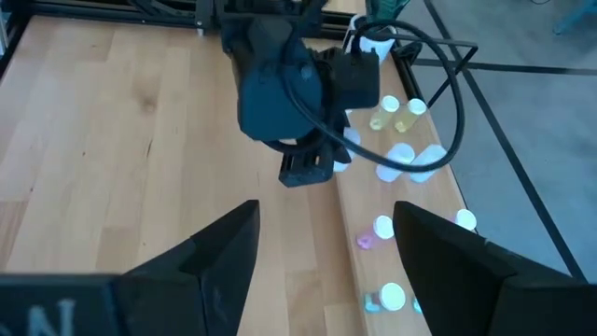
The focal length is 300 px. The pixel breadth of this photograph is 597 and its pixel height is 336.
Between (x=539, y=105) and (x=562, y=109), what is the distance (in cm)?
17.4

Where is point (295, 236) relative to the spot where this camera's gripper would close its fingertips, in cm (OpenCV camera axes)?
(-1.5, 8.3, 32.7)

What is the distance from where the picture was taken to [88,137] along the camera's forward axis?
1.499 feet

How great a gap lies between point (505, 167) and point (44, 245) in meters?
2.024

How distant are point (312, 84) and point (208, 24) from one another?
48.5cm

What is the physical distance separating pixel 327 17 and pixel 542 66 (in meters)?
2.509

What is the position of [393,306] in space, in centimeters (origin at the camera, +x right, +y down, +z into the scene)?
(9.7, 14.4, 30.8)

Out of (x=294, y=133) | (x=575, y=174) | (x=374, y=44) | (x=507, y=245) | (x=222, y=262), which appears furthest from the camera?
(x=575, y=174)

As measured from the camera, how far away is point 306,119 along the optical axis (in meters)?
0.224

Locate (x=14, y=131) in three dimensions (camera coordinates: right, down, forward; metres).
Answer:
(-0.418, -0.051, 0.442)

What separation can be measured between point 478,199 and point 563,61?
179.3cm

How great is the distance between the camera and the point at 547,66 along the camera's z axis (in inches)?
92.38

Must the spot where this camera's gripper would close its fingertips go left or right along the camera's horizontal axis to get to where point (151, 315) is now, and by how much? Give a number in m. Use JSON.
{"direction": "left", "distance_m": 0.031}

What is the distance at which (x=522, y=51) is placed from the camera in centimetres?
240.2

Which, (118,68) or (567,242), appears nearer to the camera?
(118,68)

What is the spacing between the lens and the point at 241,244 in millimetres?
83

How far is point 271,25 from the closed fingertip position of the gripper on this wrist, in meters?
0.155

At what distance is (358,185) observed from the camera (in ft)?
1.463

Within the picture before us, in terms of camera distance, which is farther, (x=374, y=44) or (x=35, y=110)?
(x=374, y=44)

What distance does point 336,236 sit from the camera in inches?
17.62

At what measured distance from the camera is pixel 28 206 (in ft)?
1.291

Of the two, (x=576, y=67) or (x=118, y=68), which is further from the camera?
(x=576, y=67)

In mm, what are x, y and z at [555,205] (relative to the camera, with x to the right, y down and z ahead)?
(1416, 221, 1647)

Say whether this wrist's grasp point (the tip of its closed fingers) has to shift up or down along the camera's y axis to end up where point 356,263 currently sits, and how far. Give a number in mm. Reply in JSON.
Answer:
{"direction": "down", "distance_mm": 107}

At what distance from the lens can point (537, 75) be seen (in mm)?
2264

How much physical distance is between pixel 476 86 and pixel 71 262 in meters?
2.370

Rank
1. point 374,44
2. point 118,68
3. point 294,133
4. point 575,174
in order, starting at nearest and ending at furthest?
point 294,133, point 118,68, point 374,44, point 575,174
